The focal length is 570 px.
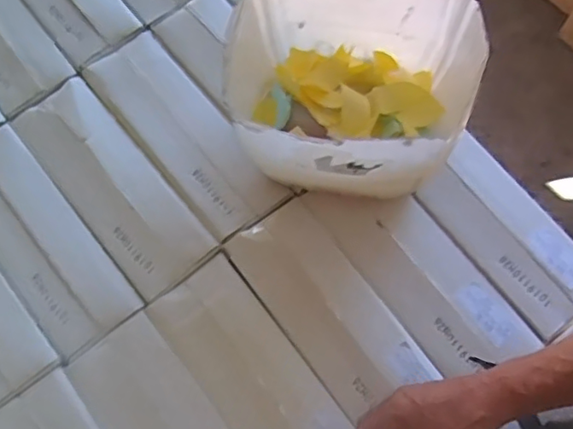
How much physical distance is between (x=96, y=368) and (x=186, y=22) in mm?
470

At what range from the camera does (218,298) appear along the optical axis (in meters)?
0.655

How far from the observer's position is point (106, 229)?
0.697m

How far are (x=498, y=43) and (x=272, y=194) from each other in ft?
4.543

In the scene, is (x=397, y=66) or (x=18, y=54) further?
(x=18, y=54)

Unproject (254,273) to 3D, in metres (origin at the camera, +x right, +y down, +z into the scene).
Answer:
(-0.037, 0.069, 0.666)

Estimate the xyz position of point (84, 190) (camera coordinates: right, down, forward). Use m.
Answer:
(-0.247, -0.029, 0.716)

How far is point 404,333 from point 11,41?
0.649m

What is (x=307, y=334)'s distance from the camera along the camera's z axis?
63.7 cm

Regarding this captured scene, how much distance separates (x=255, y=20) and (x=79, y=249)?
335mm

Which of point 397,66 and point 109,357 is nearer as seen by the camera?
point 109,357

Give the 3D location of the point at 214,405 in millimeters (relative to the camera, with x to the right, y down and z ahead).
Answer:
(-76, 204, 607)

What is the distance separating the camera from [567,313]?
2.078 feet

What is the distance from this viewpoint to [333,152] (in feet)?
1.795

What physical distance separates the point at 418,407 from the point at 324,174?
0.850 feet

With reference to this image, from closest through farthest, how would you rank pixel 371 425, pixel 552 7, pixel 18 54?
pixel 371 425, pixel 18 54, pixel 552 7

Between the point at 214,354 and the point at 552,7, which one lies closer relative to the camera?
the point at 214,354

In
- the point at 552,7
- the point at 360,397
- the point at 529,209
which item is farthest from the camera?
the point at 552,7

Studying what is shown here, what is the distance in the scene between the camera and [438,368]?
0.616 meters

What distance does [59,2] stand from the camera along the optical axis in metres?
0.823

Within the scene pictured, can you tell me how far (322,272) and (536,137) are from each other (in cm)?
120.7

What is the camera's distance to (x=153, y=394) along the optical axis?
0.617 meters

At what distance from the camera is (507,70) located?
5.793 feet
